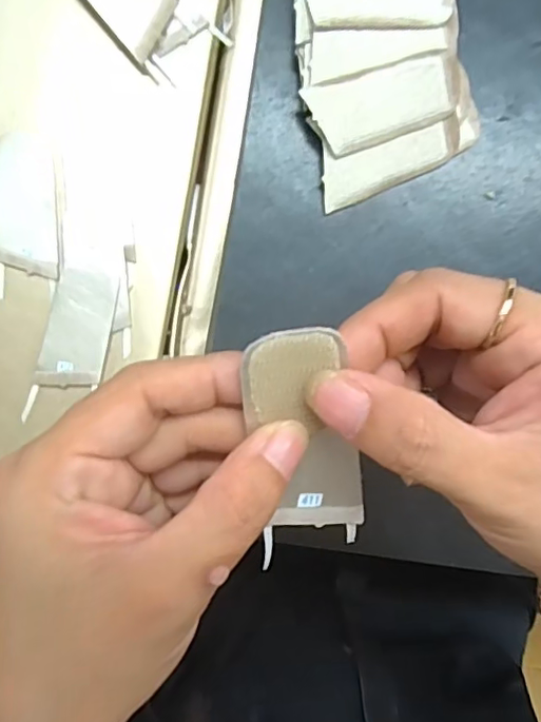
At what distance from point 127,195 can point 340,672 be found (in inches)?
11.55

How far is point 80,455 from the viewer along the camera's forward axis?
5.88 inches

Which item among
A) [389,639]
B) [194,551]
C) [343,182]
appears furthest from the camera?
[389,639]

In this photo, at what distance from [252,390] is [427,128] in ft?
0.640

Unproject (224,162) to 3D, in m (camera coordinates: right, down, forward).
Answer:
(-0.025, -0.105, 0.335)

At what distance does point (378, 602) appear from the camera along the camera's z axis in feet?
1.246

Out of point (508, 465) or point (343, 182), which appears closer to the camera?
point (508, 465)

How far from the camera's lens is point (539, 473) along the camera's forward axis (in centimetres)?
15.7

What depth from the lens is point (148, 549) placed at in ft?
0.487

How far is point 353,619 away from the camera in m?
0.368

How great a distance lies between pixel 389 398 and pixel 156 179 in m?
0.217

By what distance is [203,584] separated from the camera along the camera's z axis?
14.7 cm

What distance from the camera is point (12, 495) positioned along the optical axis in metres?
0.147

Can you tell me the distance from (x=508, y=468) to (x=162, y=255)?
0.220 m

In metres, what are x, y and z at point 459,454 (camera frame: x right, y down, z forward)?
(0.047, 0.024, 0.153)

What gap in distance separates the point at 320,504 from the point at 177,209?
197 mm

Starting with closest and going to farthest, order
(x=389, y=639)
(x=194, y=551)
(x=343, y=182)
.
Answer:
1. (x=194, y=551)
2. (x=343, y=182)
3. (x=389, y=639)

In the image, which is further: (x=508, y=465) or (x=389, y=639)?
(x=389, y=639)

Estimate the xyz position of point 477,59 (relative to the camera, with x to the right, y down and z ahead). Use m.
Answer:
(0.099, -0.144, 0.309)

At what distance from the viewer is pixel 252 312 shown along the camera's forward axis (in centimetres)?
30.5

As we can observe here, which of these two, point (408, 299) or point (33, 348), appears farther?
point (33, 348)

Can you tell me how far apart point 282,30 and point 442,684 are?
38.2cm

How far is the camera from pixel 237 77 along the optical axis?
1.087 ft
